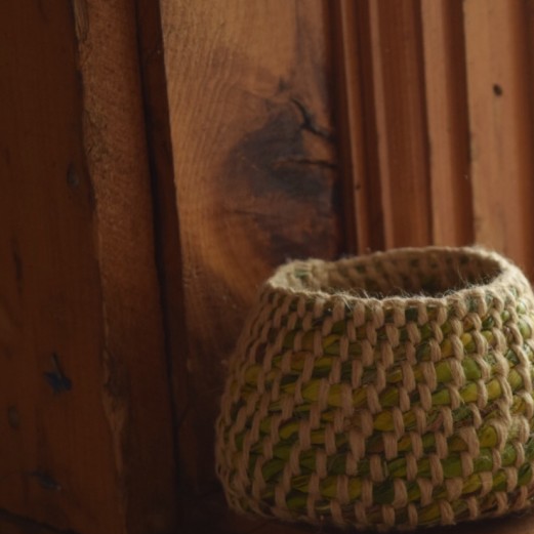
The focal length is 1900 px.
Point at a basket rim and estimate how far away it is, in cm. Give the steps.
Location: (354, 296)
Edges: (265, 281), (522, 275)
Span in the image = sqrt((522 - 265)^2 + (281 - 275)^2) = 257 px
Physical span ≈ 7.3 cm
Depth = focal length * physical span / span in the image = 1900 * 7.3 / 257 = 54.0 cm
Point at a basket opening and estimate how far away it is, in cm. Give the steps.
Location: (402, 274)
Edges: (289, 280), (500, 268)
Span in the image = sqrt((500 - 289)^2 + (280 - 268)^2) = 211 px
Physical span ≈ 6.4 cm
Depth = focal length * physical span / span in the image = 1900 * 6.4 / 211 = 57.6 cm
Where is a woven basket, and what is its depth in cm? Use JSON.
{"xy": [399, 393], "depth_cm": 50.8}
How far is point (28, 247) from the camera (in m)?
0.569
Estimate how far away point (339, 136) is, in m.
0.598
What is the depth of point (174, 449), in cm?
57.6
